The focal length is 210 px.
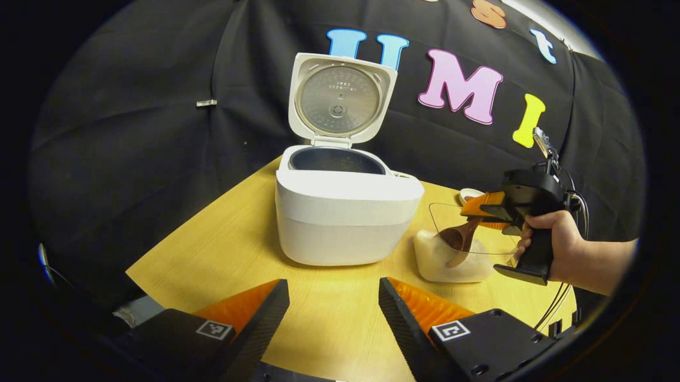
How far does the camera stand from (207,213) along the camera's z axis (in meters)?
0.43

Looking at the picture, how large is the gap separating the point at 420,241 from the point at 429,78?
26.92 inches

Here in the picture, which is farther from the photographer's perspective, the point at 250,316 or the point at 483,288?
the point at 483,288

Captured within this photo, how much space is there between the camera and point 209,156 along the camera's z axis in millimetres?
845

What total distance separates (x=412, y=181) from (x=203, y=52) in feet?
3.12

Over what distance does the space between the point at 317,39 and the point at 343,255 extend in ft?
2.90

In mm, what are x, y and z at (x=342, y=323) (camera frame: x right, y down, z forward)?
(6, 229, 253)

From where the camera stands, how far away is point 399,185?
292mm

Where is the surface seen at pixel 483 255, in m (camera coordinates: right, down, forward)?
(0.254, 0.129, 0.286)

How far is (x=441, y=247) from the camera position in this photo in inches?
12.42

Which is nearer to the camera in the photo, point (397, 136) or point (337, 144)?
point (337, 144)

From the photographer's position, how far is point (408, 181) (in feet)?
1.00

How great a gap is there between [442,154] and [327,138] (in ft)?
1.76

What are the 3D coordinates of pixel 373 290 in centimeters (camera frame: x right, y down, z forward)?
(6.0, 19.9, 32.2)

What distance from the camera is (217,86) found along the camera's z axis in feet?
2.28

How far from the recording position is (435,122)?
72.3 cm

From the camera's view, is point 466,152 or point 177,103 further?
point 466,152

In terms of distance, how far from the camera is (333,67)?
0.38m

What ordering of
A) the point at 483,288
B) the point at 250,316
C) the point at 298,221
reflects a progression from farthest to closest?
the point at 483,288, the point at 298,221, the point at 250,316

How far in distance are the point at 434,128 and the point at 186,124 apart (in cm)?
101.7

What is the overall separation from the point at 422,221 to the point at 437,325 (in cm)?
50.2

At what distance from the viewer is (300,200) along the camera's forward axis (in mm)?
255

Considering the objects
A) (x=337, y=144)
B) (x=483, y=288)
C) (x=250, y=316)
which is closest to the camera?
(x=250, y=316)
